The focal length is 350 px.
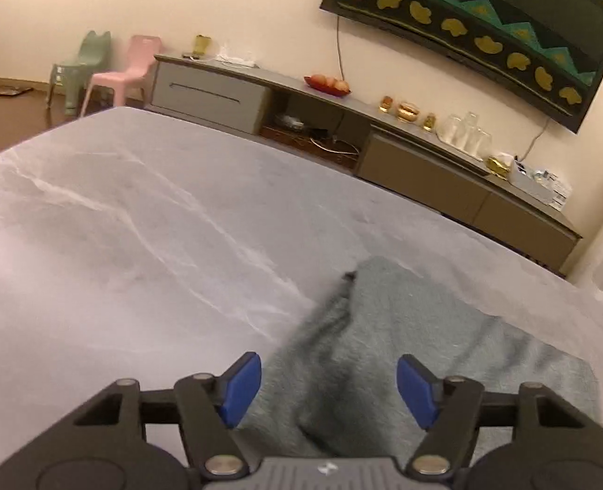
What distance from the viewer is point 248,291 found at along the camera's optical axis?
0.990 feet

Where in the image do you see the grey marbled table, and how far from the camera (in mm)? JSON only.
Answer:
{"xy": [116, 244], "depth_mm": 300}

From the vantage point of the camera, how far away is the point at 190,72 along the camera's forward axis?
4.687 ft

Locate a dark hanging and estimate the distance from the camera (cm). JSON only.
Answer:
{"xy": [476, 25], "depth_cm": 125.0}

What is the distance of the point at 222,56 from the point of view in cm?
160.1

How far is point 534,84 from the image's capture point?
4.259ft

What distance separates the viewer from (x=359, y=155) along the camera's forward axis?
145.6 centimetres

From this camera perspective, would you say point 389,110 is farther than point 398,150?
Yes

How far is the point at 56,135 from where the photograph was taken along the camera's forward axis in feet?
1.49

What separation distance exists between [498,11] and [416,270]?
5.101 feet

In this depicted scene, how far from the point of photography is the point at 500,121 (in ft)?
4.98

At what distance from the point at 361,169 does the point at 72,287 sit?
52.69 inches

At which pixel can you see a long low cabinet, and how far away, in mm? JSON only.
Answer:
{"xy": [373, 137], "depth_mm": 1383}

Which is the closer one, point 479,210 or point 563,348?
point 563,348

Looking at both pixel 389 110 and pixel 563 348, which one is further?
pixel 389 110

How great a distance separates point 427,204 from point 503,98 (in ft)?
2.38

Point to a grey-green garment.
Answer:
[401, 352]

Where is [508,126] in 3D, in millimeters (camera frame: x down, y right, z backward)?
(-642, 1032, -1515)

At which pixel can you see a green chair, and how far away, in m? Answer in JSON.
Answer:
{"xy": [76, 71], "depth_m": 1.519}

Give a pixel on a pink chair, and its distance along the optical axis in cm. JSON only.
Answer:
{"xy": [120, 76], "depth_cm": 154.2}

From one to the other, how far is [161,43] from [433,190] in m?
1.64

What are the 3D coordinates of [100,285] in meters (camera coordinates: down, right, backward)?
(0.028, -0.165, -0.254)

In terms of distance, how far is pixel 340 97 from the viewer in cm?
155.7
